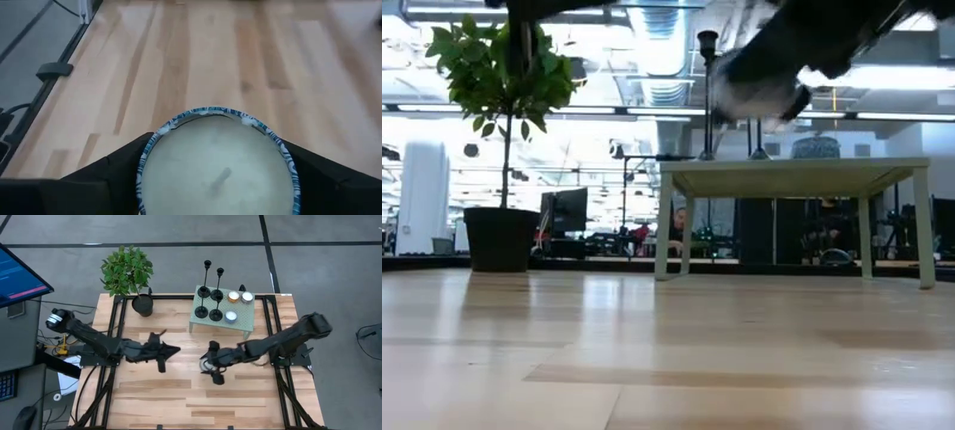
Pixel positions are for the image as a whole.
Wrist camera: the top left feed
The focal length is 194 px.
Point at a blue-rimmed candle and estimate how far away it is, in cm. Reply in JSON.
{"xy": [217, 161], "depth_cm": 7.3}
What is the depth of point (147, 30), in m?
0.406
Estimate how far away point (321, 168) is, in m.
0.066
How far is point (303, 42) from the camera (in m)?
0.360
